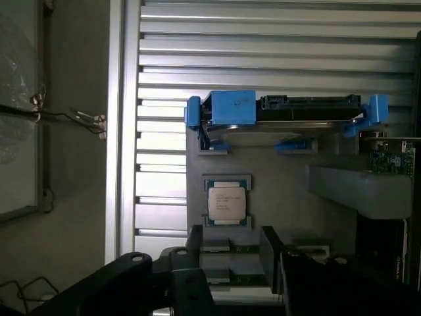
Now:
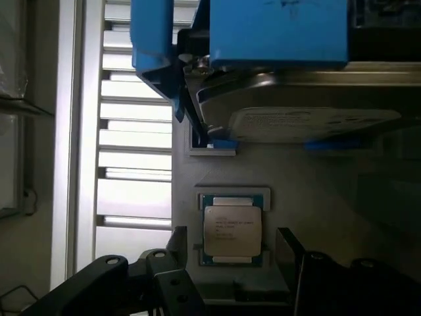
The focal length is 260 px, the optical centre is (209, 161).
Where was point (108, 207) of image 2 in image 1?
[143, 191]
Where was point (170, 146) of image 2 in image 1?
[185, 149]
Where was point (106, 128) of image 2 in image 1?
[140, 137]
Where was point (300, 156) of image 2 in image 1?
[271, 154]
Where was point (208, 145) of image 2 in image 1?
[210, 148]
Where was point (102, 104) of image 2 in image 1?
[138, 121]
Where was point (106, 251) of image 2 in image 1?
[141, 222]
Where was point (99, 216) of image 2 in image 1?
[136, 197]
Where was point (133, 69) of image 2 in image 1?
[159, 98]
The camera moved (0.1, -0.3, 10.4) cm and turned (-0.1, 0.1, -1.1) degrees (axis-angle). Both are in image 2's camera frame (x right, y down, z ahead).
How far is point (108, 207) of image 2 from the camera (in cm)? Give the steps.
Match in image 1: (143, 191)
Lens distortion: small
Corrected for the turn = (143, 191) rotated by (0.1, -0.1, 1.1) degrees = (142, 189)
Parallax in x = 142 - 108 = 34 px
Pixels from centre = 142 - 209 = -67 px
Depth = (focal length * move right - pixels from centre * move ahead) / parallax = (260 * 0.1 - (-67) * 10.4) / 34 = (26 - (-696.8)) / 34 = 722.8 / 34 = 21.3 cm
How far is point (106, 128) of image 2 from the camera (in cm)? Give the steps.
Match in image 1: (140, 137)
Lens distortion: small
Corrected for the turn = (140, 137) rotated by (0.1, -0.1, 1.1) degrees = (140, 135)
Parallax in x = 140 - 106 = 34 px
Pixels from centre = 140 - 209 = -69 px
Depth = (focal length * move right - pixels from centre * move ahead) / parallax = (260 * 0.1 - (-69) * 10.4) / 34 = (26 - (-717.6)) / 34 = 743.6 / 34 = 21.9 cm
